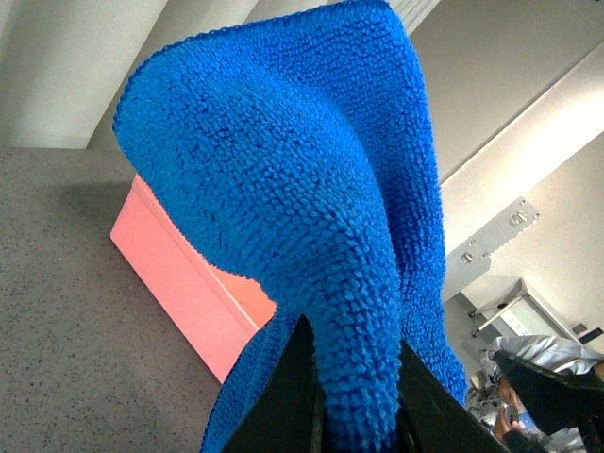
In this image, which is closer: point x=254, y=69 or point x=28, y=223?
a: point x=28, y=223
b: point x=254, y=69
b: point x=254, y=69
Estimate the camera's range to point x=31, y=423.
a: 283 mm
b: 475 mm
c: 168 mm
a: 283 mm
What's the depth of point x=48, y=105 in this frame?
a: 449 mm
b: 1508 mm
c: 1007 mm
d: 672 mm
a: 449 mm
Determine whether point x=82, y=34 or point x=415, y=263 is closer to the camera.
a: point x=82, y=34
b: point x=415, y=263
b: point x=415, y=263
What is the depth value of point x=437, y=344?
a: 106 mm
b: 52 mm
a: 106 mm
